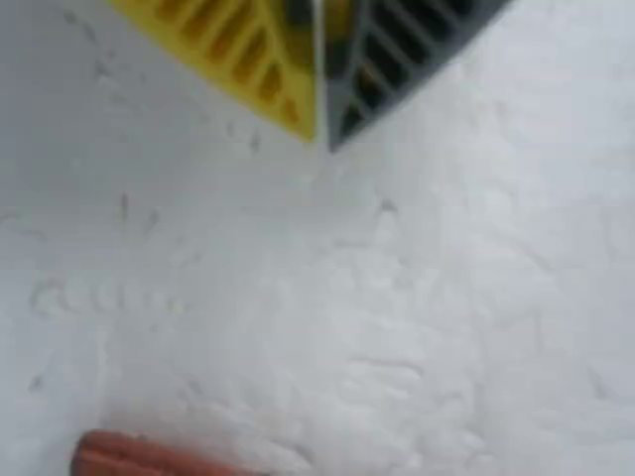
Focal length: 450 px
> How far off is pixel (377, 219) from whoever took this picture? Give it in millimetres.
Somewhere near 144 mm.
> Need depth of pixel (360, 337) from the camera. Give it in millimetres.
140 mm from the camera.
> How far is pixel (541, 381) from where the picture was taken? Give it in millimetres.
137 mm or so.
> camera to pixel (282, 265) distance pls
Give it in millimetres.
Around 143 mm.
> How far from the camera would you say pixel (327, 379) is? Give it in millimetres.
Around 138 mm.
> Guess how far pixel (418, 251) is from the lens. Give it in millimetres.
The depth is 143 mm.
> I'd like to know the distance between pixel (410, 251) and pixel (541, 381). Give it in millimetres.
Approximately 55 mm.
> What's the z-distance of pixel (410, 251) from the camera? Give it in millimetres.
The depth is 143 mm.
